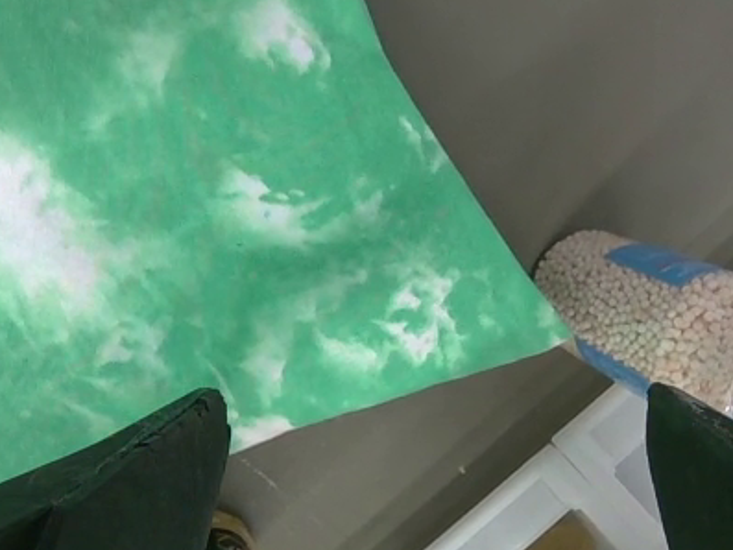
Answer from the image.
The estimated depth of the surface at x=610, y=67 from the camera is 32.2 cm.
The surface at x=591, y=128 lies at roughly 32.6 cm from the camera.
The z-distance from the camera to the surface at x=72, y=366 is 26.0 cm.
